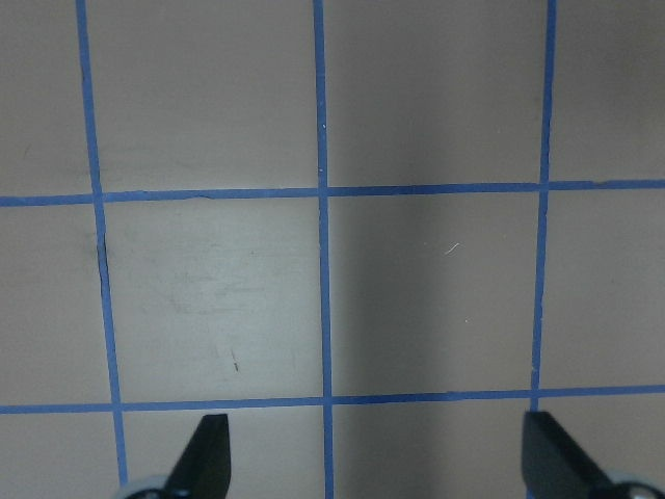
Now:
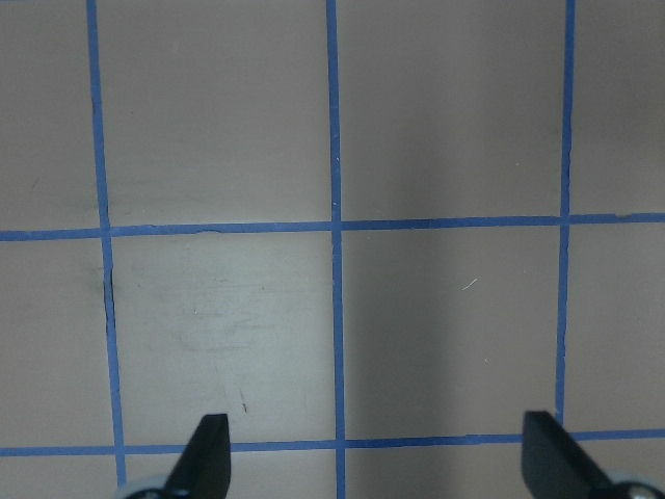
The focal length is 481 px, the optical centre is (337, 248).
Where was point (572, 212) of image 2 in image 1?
[550, 179]
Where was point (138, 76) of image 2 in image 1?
[127, 43]
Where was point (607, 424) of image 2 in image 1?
[580, 381]
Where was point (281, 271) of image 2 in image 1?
[269, 236]
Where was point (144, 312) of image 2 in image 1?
[138, 276]
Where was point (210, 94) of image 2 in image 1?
[198, 61]
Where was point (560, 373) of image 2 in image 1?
[537, 333]
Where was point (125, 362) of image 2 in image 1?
[120, 324]
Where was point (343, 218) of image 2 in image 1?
[329, 185]
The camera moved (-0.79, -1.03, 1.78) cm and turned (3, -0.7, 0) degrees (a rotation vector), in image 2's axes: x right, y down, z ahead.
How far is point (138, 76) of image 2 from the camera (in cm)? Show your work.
Match in image 1: (127, 43)
Lens distortion: small
With the camera's turn undone = (127, 43) rotated by (-3, 0.7, 0) degrees = (138, 73)
Parallax in y = 73 - 76 = -3 px, too small to triangulate
Estimated depth ≈ 49.1 cm
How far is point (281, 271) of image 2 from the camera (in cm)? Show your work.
Match in image 1: (269, 236)
Lens distortion: small
With the camera's turn undone = (269, 236) rotated by (-3, 0.7, 0) degrees = (275, 261)
Parallax in y = 261 - 271 = -10 px
Pixels from centre = 261 - 248 = 13 px
Depth = (focal length · move down - pixels from centre · move ahead) / parallax = (481 · (-1.03) - 13 · 1.78) / (-10) = (-495.43 - 23.14) / (-10) = -518.57 / (-10) = 51.9 cm
